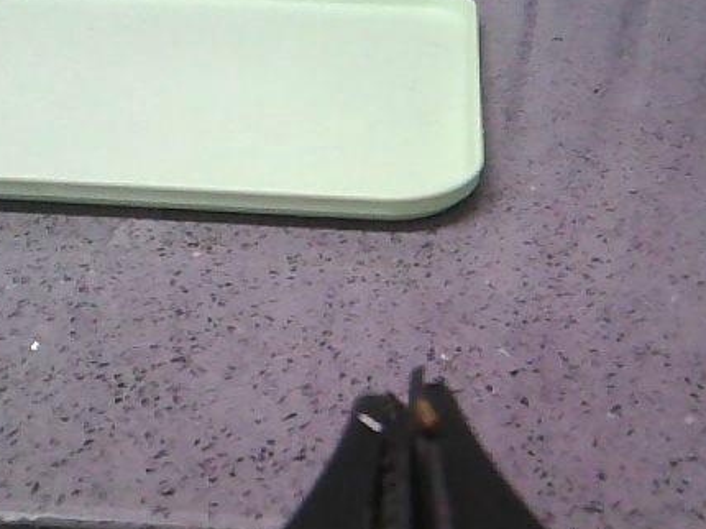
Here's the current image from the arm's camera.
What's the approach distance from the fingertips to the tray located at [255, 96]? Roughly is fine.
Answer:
27 cm
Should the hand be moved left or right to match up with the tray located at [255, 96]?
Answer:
Left
